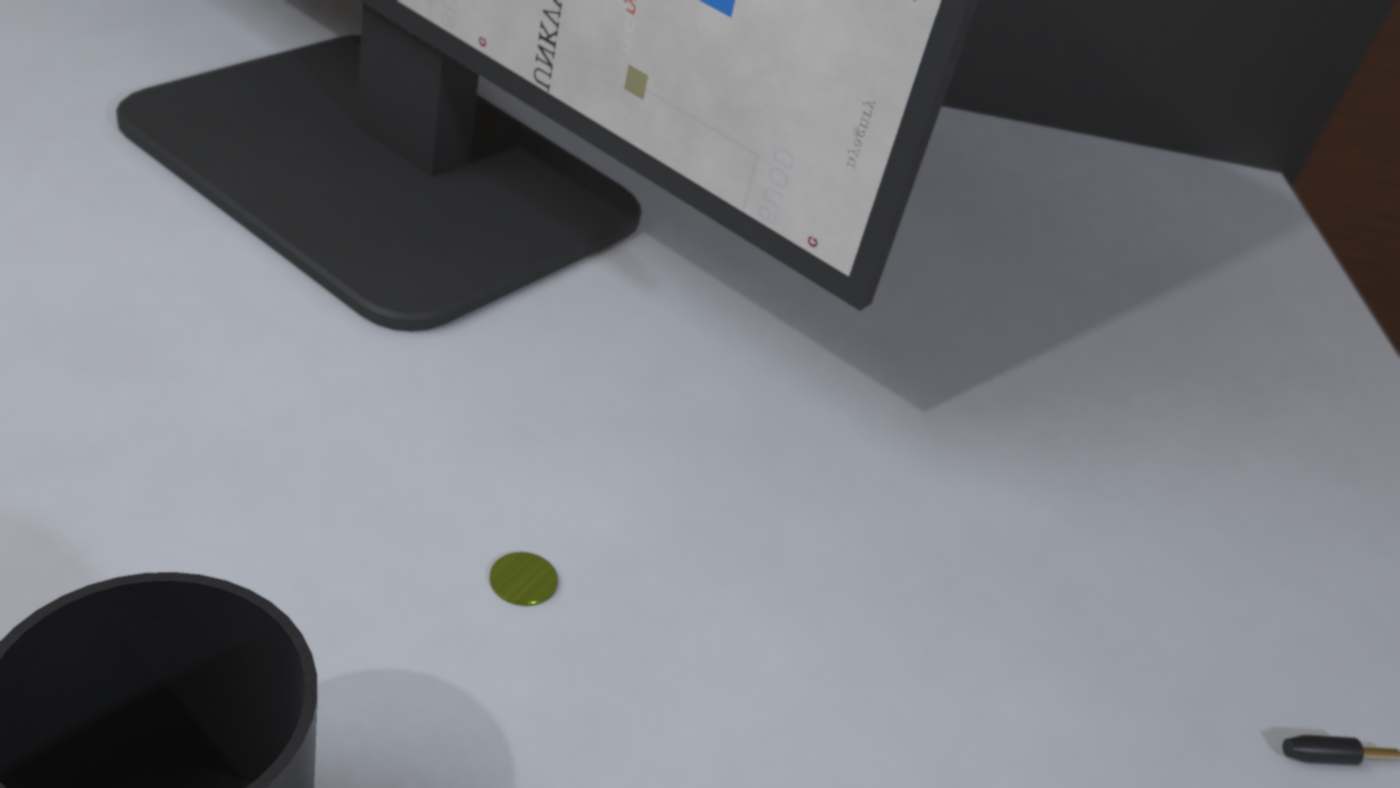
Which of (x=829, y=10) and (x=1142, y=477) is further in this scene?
(x=1142, y=477)

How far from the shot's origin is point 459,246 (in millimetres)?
609

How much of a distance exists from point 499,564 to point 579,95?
0.650ft

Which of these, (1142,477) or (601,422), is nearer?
(601,422)

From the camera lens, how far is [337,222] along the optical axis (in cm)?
60.4

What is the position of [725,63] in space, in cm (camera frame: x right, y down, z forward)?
(0.9, -12.2, 49.5)

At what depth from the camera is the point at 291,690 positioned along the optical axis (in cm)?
34.6

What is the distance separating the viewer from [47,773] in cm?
35.6

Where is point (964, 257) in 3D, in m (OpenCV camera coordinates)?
(0.141, -0.073, 0.713)

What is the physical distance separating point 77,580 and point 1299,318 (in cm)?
62.1

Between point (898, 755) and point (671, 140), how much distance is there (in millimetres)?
247

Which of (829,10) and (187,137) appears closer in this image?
(829,10)

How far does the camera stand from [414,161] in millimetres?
651

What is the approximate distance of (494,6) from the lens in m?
0.559

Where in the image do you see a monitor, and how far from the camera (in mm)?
(518,207), 644 mm

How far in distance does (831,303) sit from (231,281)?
0.277m

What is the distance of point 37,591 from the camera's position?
43.2 centimetres

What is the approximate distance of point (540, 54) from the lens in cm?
55.4
